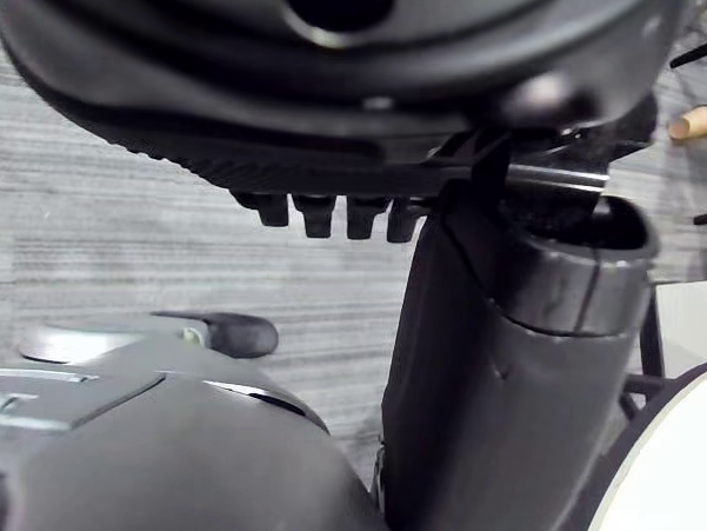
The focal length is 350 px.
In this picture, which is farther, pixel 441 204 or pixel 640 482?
pixel 640 482

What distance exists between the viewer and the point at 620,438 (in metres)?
0.373

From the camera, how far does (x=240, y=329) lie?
1.850 feet

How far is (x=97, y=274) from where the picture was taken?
545 mm

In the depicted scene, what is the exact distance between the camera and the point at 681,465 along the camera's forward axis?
1.226 ft

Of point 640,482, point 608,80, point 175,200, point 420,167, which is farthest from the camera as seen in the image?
point 175,200

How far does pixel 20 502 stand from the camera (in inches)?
3.26

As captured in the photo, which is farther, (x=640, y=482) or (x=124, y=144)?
(x=640, y=482)

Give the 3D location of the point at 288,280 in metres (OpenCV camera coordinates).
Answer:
(-0.118, 0.029, 0.630)

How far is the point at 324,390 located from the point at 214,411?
51.3 centimetres

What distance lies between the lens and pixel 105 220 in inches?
21.93

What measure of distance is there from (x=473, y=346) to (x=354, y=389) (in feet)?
2.070

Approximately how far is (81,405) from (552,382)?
0.550ft

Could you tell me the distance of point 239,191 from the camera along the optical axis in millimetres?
97

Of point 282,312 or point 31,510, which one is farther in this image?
point 282,312

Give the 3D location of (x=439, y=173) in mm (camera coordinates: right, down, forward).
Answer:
(16, -18, 69)

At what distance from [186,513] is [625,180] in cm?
121.9

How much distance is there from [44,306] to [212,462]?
589 mm

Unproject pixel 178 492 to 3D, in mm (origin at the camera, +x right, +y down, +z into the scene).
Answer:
(-49, 63, 93)

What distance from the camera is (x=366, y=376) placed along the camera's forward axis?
652mm

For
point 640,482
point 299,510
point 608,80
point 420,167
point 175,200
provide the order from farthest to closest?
point 175,200, point 640,482, point 299,510, point 420,167, point 608,80

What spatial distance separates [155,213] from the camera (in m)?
0.578
